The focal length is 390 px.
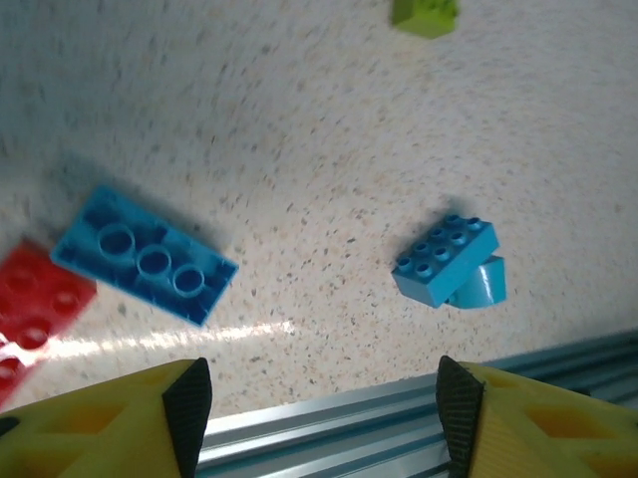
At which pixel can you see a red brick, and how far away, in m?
[31, 310], 0.138 m

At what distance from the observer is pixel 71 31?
146mm

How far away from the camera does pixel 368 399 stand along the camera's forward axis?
0.852ft

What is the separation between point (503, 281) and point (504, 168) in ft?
0.28

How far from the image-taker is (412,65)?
0.23 metres

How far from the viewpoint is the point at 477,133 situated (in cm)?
26.5

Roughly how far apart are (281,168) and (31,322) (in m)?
0.12

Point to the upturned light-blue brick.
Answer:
(145,256)

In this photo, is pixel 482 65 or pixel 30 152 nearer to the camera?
pixel 30 152

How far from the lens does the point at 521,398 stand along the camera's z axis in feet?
0.23

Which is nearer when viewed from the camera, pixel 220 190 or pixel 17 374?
pixel 17 374

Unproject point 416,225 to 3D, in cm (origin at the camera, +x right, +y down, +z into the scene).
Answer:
(6.3, -0.8, 25.1)

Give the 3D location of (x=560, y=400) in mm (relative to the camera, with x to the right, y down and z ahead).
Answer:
(43, 29, 69)

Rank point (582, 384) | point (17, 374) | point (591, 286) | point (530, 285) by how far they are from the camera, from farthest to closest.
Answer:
point (582, 384) → point (591, 286) → point (530, 285) → point (17, 374)

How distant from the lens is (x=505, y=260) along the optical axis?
1.002 ft

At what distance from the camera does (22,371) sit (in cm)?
14.1

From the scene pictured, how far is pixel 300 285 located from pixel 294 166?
0.212 ft

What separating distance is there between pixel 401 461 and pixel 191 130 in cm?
26.8

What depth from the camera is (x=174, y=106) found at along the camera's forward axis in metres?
0.17
